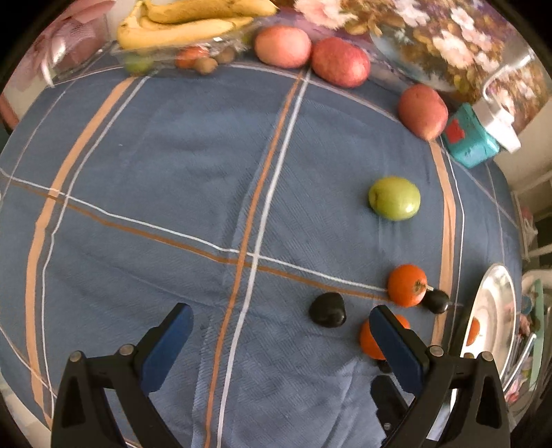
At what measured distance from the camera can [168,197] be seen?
0.146m

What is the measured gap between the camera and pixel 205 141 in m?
0.162

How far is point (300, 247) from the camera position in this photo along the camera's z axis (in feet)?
0.513

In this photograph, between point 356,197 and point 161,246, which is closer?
point 161,246

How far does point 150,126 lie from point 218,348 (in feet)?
0.675

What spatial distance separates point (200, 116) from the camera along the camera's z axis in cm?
16.7

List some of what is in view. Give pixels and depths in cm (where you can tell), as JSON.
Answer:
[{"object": "flower painting", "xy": [449, 45]}, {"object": "plum", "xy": [327, 308], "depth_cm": 13.6}]

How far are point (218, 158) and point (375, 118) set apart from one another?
192 mm

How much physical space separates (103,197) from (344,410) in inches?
10.89

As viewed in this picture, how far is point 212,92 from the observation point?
0.176 m

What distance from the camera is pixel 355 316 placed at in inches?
5.99

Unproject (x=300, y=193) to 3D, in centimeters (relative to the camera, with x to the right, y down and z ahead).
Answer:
(1.7, -3.9, 16.6)

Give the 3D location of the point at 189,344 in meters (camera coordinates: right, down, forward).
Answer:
(-0.062, 0.072, 0.126)

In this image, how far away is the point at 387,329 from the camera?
0.277ft

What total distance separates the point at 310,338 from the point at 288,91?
0.796ft

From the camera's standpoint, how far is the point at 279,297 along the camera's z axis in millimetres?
146

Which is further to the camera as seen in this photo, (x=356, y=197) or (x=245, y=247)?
(x=356, y=197)
